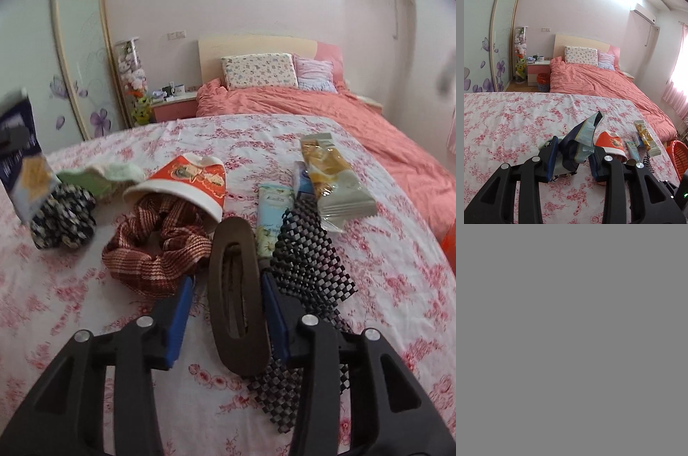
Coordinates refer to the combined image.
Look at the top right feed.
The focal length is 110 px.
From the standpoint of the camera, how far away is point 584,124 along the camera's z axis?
0.315 ft

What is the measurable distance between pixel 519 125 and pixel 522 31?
2.013 meters

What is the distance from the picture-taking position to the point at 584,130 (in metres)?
0.092

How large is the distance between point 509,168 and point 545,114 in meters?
0.271

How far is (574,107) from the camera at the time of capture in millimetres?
379

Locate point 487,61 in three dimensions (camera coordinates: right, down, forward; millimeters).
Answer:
(-1140, -666, 905)

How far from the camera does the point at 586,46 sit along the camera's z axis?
6.147 ft

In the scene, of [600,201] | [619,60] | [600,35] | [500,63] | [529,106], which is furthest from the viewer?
[619,60]

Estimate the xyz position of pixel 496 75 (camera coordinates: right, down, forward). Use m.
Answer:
(-1.205, -0.557, 1.213)

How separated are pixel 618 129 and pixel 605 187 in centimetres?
20.1

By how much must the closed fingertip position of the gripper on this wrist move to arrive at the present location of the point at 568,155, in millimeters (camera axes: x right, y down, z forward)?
(-2, 4, -37)

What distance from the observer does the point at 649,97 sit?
8.209 ft

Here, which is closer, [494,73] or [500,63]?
[494,73]

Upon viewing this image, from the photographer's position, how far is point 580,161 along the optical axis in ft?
0.283

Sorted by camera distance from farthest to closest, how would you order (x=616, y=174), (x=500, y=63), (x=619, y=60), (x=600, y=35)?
1. (x=619, y=60)
2. (x=600, y=35)
3. (x=500, y=63)
4. (x=616, y=174)

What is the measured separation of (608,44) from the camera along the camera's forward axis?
76.84 inches

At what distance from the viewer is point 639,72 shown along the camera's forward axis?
104.43 inches

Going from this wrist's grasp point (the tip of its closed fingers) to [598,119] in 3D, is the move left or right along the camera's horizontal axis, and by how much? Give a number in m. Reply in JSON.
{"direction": "right", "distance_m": 0.027}

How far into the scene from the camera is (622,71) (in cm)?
243.7

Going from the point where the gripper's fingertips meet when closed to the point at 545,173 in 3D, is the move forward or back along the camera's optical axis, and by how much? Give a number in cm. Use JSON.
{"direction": "back", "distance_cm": 6.7}

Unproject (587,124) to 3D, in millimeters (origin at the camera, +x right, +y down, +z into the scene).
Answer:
(11, 11, 96)

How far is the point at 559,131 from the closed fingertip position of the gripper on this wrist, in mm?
160

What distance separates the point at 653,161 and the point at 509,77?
2441mm

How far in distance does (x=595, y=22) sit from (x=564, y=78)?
163.0cm

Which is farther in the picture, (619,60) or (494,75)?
(619,60)

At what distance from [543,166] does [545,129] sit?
21.6 cm
